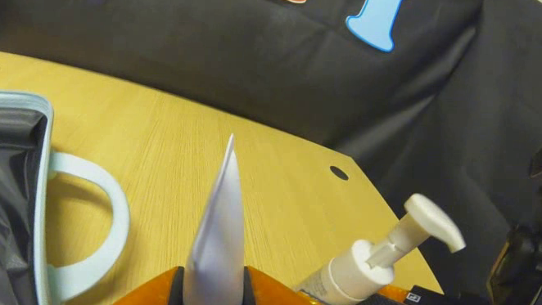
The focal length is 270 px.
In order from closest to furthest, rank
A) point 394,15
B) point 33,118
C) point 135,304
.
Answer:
point 135,304, point 33,118, point 394,15

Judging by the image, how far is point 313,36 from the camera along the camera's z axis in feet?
1.804

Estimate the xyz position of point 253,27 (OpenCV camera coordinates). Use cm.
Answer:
(-2.5, -30.5, 50.4)

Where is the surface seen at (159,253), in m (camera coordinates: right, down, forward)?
(-0.102, 0.109, 0.213)

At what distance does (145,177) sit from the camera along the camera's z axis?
0.295m

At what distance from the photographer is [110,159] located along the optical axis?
29.0cm

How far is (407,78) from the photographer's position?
0.688 meters

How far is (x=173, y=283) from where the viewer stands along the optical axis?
0.351 ft

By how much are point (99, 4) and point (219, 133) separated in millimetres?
416

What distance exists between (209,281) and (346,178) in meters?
0.585

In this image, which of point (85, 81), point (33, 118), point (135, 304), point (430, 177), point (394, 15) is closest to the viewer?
point (135, 304)

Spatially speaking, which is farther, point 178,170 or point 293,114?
point 293,114

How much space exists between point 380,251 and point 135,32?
1.908 feet

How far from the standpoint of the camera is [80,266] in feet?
0.401

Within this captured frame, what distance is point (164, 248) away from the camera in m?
0.222

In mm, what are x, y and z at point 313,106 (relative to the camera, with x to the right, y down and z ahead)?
(116, -135, 673)

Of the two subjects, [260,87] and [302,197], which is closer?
[302,197]

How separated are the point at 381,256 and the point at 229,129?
0.442 metres

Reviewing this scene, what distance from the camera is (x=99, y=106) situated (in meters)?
0.378

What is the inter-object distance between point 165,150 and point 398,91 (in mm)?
673

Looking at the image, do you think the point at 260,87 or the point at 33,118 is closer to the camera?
the point at 33,118

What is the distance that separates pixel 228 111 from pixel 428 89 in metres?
0.651

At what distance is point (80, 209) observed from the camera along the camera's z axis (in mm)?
198
